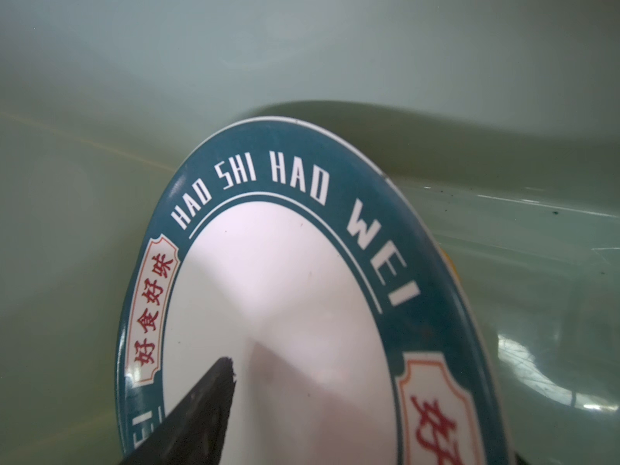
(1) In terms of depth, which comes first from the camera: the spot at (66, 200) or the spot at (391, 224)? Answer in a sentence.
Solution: Of the spot at (391, 224) and the spot at (66, 200), the one nearer the lens is the spot at (391, 224).
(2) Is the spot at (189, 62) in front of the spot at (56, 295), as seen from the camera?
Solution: yes
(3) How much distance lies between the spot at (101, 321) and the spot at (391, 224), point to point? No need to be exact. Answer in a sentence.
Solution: A string stretched from the spot at (101, 321) to the spot at (391, 224) would measure 18 cm.
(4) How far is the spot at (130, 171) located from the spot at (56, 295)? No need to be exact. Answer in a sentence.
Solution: The 3D distance between the spot at (130, 171) and the spot at (56, 295) comes to 7 cm.
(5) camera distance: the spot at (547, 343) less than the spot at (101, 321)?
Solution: yes
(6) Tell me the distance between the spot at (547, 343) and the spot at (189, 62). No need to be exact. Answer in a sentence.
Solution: The distance of the spot at (547, 343) from the spot at (189, 62) is about 18 cm.
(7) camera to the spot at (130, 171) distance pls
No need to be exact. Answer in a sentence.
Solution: The spot at (130, 171) is at a depth of 15 cm.
